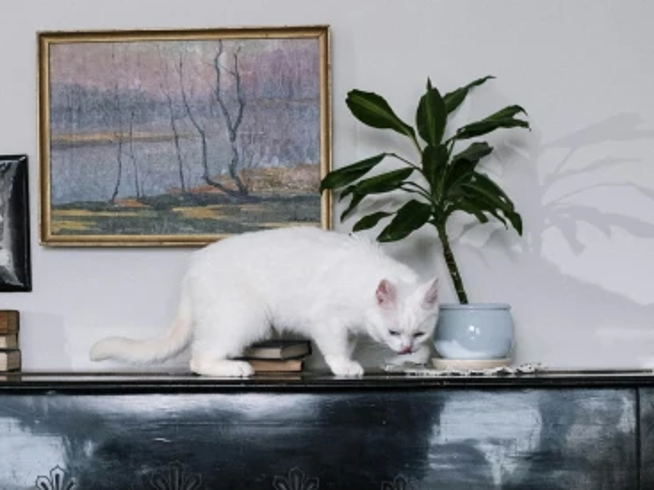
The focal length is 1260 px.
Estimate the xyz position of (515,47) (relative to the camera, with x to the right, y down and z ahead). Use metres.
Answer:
(0.43, -0.45, 2.93)

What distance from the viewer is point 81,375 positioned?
2682 mm

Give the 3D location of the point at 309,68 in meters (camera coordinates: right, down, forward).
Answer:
(-0.04, -0.41, 2.89)

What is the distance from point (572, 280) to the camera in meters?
2.93

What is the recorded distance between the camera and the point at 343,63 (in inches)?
115

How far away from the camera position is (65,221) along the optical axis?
289cm

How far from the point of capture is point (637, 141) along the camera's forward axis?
293 centimetres

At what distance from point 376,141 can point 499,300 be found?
46 cm

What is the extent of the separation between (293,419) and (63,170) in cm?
84

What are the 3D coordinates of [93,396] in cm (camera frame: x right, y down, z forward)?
(-48, 31, 254)

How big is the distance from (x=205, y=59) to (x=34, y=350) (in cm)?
79

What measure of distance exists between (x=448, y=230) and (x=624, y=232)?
1.30 feet

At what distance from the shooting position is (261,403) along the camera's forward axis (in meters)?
2.53

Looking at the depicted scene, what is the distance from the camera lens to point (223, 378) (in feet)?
8.22

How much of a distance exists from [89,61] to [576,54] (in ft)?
3.67

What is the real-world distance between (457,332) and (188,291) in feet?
1.90

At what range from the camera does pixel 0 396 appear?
2.55 m

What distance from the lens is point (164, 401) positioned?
2.54m
